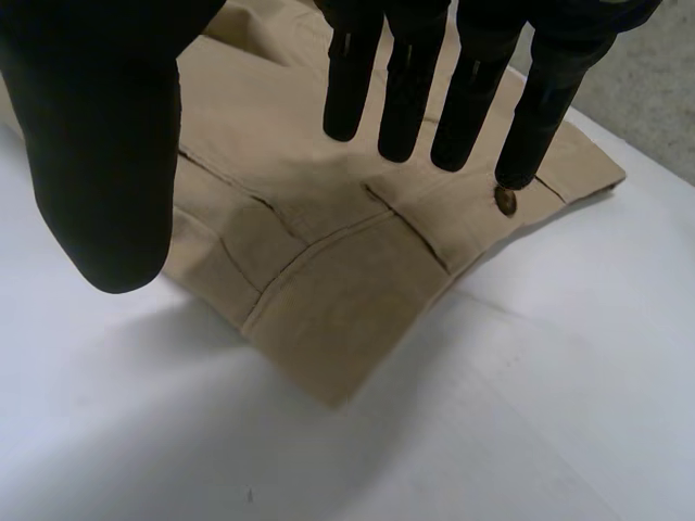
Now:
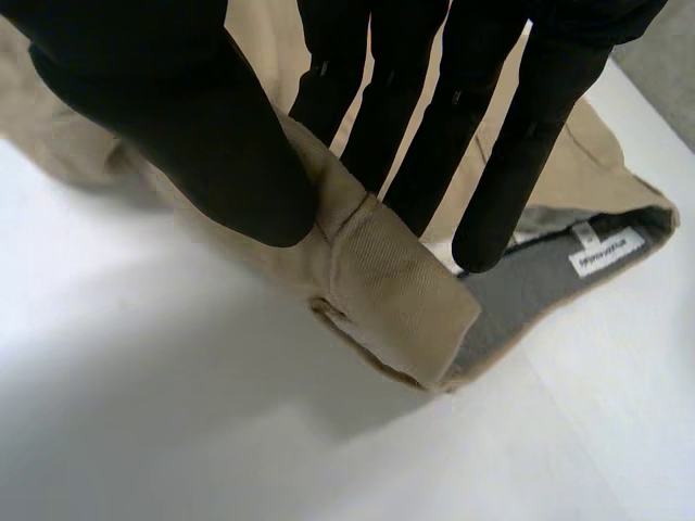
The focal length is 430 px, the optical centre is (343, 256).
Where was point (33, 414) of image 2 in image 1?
out of view
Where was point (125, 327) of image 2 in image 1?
out of view
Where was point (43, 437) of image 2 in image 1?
out of view
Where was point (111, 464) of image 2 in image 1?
out of view
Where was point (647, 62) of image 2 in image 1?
[585, 88]
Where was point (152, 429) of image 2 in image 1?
out of view
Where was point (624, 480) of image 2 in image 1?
out of view
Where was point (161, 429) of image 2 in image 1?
out of view
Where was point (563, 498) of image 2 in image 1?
out of view
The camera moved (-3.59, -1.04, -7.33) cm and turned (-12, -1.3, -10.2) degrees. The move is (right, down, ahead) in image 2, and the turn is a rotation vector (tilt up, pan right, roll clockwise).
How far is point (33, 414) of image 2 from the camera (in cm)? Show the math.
Same point in image 1: out of view, so can't triangulate
Estimated depth ≈ 13.5 cm
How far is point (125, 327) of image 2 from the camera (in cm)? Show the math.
Same point in image 1: out of view, so can't triangulate
Estimated depth ≈ 15.7 cm
